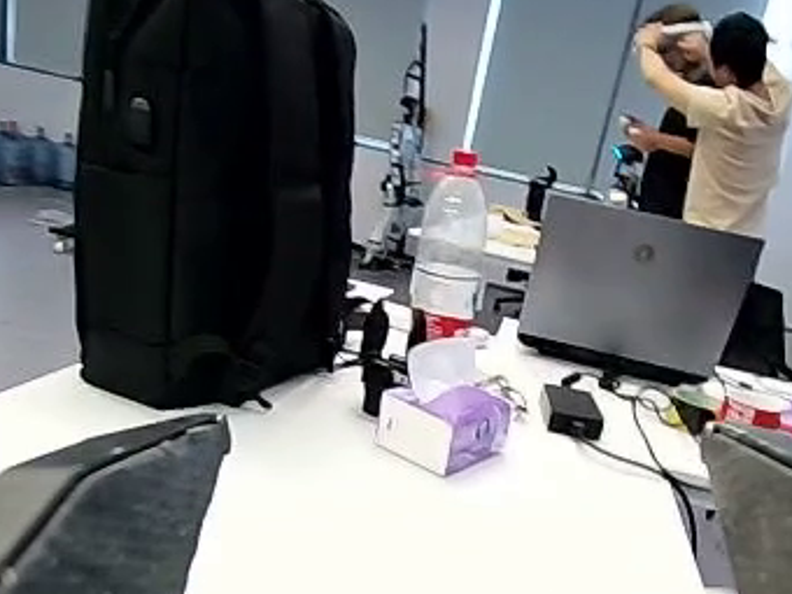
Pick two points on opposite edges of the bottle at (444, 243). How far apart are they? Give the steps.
Actual size: about 7.3 cm
Edge pixels: (420, 241), (482, 248)
Size in the image = sqrt((482 - 420)^2 + (248 - 241)^2) = 62 px
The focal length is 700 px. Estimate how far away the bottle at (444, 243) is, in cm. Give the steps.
Depth = focal length * actual size / size in the image = 700 * 7.3 / 62 = 82.4 cm
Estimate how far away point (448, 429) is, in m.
0.667
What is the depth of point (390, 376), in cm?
76.5
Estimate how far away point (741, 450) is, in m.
0.085
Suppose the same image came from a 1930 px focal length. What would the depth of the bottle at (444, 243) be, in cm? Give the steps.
Depth = focal length * actual size / size in the image = 1930 * 7.3 / 62 = 227.2 cm
